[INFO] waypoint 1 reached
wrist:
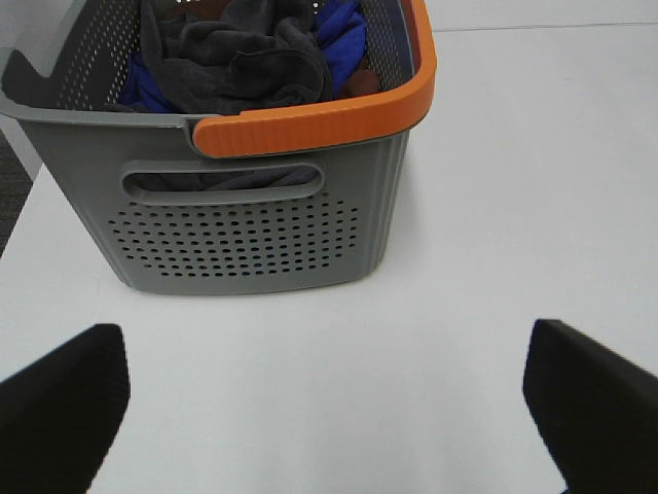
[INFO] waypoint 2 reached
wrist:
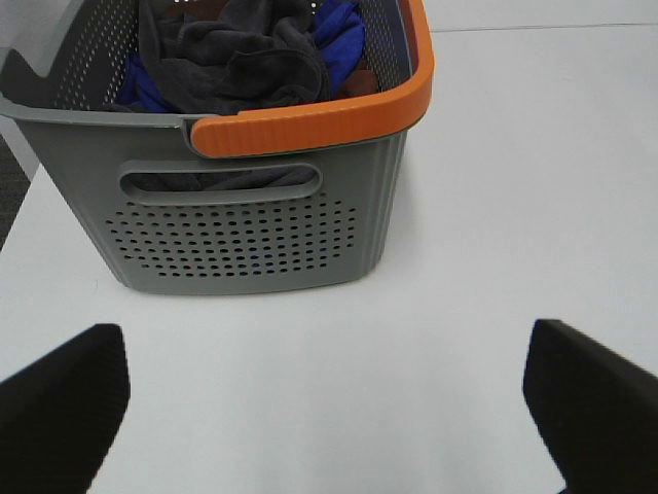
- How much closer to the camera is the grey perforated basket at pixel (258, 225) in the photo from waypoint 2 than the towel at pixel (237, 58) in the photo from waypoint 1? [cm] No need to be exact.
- 13 centimetres.
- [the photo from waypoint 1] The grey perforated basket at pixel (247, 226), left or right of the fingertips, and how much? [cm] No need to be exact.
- 5 centimetres to the left.
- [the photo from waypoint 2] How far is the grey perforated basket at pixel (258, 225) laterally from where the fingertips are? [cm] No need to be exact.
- 4 centimetres to the left.
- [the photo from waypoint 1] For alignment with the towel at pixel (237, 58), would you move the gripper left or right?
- Left.
